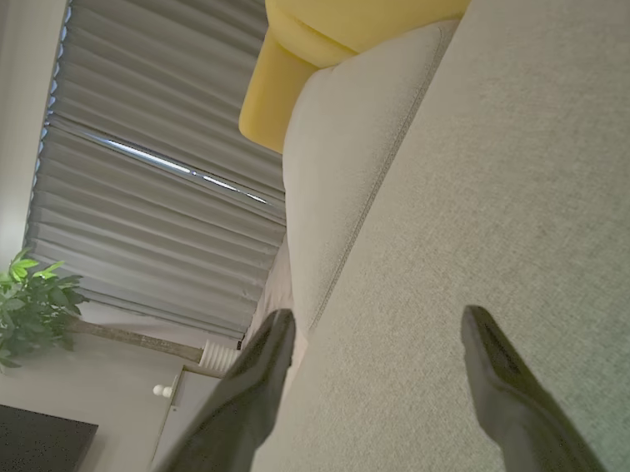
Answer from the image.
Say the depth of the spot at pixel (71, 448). 253.2 cm
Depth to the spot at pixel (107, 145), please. 370.0 cm
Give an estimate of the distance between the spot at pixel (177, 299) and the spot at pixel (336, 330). 404.3 cm
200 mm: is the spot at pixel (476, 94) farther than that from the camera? Yes
